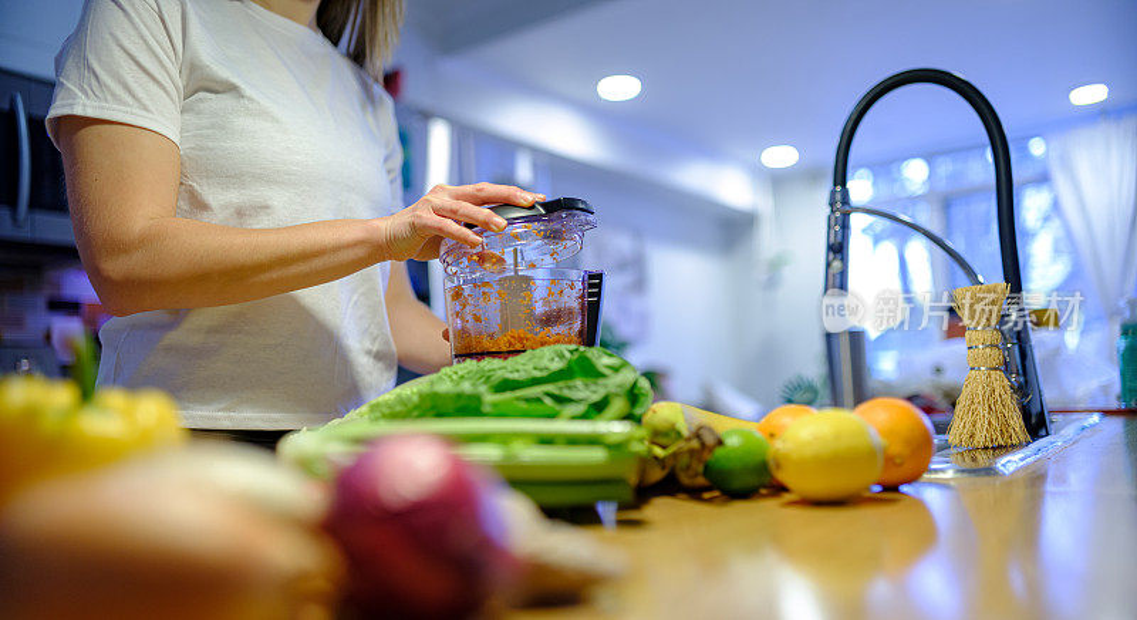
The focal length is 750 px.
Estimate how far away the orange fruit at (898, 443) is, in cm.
71.7
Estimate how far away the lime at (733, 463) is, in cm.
66.7
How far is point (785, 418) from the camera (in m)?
0.776
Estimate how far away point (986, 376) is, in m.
1.086
